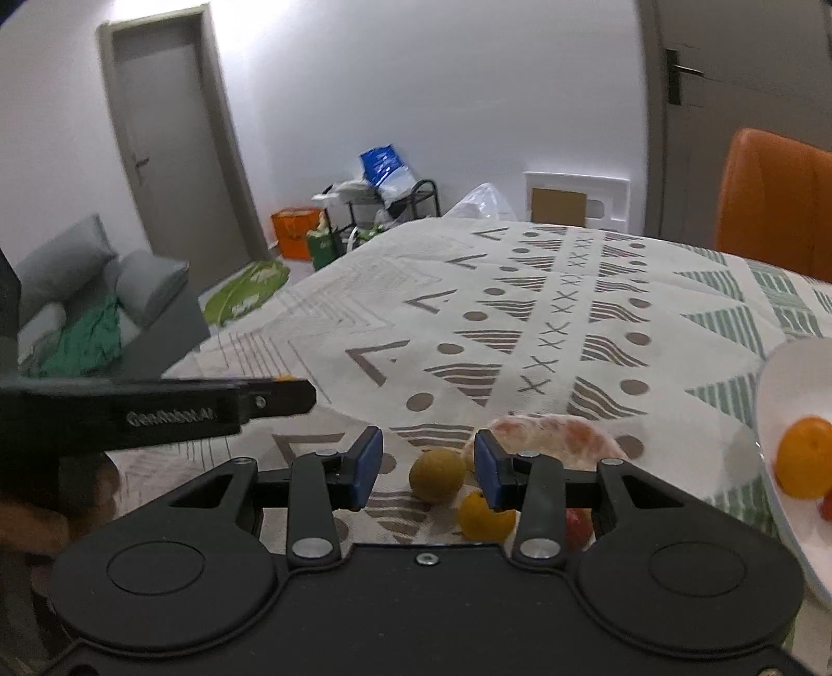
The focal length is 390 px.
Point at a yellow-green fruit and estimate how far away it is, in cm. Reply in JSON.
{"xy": [437, 475], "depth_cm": 17.1}
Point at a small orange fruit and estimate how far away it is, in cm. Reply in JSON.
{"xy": [481, 524], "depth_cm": 15.0}
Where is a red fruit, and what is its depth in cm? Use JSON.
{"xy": [579, 524], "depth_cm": 12.7}
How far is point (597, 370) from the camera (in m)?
0.224
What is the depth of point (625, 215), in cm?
139.5
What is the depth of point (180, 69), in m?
1.653
